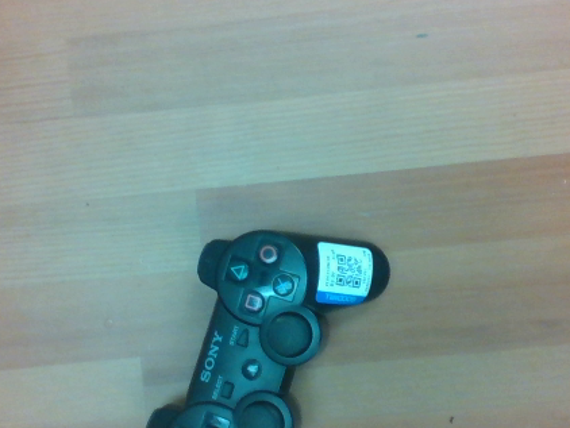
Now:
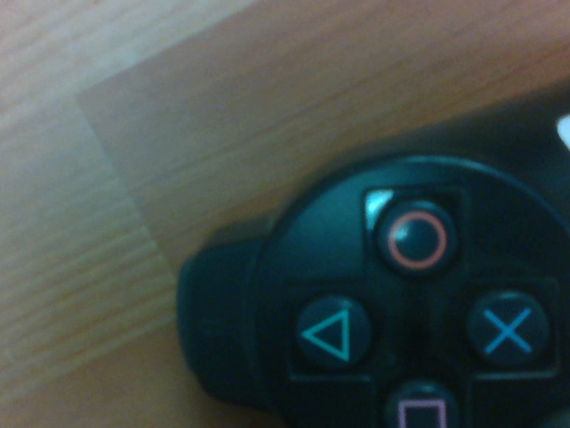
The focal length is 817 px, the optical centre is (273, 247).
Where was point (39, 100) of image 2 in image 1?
[184, 187]
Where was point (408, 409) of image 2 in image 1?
[250, 297]
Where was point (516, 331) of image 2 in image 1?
[284, 286]
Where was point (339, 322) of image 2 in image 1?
[241, 268]
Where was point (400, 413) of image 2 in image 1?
[247, 298]
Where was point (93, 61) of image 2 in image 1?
[205, 181]
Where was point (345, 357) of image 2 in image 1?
[239, 278]
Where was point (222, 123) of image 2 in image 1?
[235, 214]
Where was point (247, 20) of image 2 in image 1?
[255, 187]
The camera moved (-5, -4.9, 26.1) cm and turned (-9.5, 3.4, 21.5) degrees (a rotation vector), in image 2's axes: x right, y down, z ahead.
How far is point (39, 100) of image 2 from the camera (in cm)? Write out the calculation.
In image 1: (184, 187)
Lens distortion: small
With the camera's turn undone = (184, 187) rotated by (9.5, -3.4, -21.5) degrees = (91, 98)
Shift in x = 91 - 39 = 52 px
Pixels from centre = 91 - 273 = -182 px
Depth = (focal length · move right - pixels from centre · move ahead) / shift = (817 · (-5) - (-182) · 26.1) / 52 = (-4085 - (-4750.2)) / 52 = 665.2 / 52 = 12.8 cm
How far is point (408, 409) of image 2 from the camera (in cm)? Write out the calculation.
In image 1: (250, 297)
Lens distortion: small
With the camera's turn undone = (250, 297) rotated by (9.5, -3.4, -21.5) degrees = (197, 178)
Shift in y = 178 - 409 = -231 px
Pixels from centre = 178 - 247 = -69 px
Depth = (focal length · move down - pixels from centre · move ahead) / shift = (817 · (-4.9) - (-69) · 26.1) / (-231) = (-4003.3 - (-1800.9)) / (-231) = -2202.4 / (-231) = 9.5 cm
